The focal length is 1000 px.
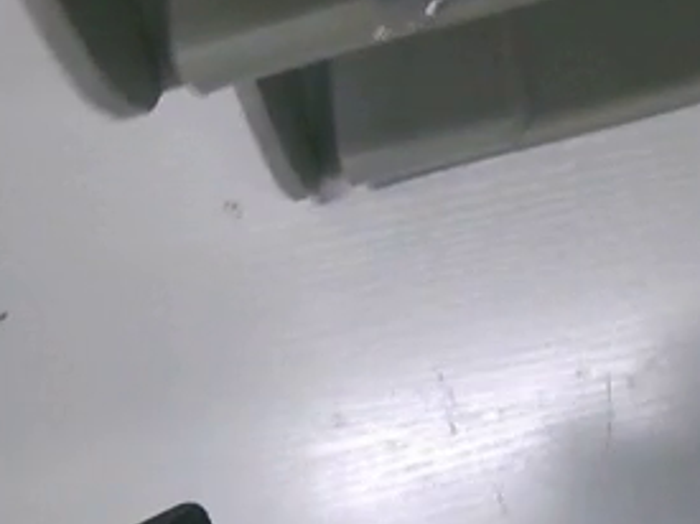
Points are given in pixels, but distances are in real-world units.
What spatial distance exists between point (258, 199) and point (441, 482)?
0.115 m

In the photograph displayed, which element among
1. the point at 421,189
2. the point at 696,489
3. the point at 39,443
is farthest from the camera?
the point at 39,443

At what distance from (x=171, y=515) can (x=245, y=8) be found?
0.381 feet

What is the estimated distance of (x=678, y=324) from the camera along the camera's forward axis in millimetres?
306

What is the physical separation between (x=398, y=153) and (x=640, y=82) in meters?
0.079

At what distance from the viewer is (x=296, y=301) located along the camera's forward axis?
351 mm

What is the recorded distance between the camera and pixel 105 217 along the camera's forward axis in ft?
1.243

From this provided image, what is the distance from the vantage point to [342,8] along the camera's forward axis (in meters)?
0.214

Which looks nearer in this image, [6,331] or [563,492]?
[563,492]

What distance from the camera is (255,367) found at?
0.353 meters

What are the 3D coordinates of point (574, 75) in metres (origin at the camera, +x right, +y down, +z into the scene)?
(0.071, -0.059, 0.321)

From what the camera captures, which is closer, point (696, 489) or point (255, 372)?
point (696, 489)

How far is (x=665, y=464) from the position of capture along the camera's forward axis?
0.989 feet

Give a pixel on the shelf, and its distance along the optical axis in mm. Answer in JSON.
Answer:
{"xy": [558, 21], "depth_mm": 325}

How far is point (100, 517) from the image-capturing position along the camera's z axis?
36.7 centimetres

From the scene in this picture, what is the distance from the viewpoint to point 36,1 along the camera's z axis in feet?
0.681

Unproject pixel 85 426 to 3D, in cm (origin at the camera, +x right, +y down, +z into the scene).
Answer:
(-9.3, 5.9, 37.3)

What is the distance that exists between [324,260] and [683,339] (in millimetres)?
123
